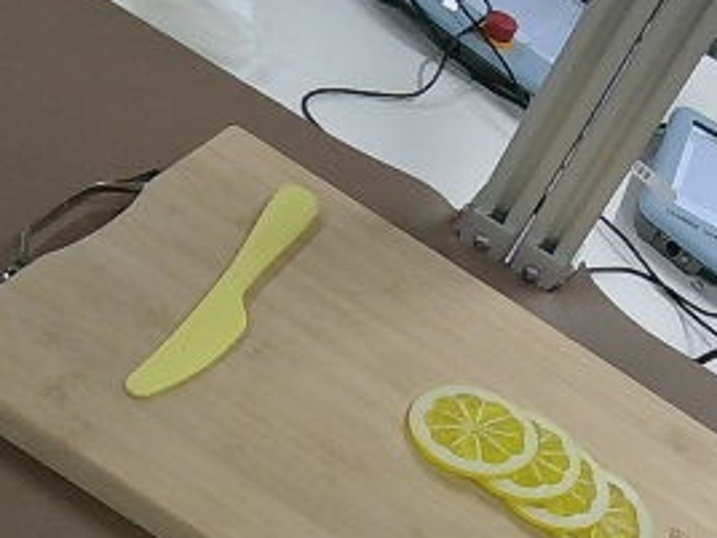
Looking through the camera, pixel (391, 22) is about 109.2 cm away.
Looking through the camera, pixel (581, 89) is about 61.9 cm away.
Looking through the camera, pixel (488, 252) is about 68.4 cm away.
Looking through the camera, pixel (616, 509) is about 55.2 cm away.
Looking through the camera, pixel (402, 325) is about 59.9 cm away.
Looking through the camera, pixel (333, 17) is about 105.7 cm away.
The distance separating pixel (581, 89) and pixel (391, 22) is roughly 49.5 cm.
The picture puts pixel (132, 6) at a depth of 90.6 cm.
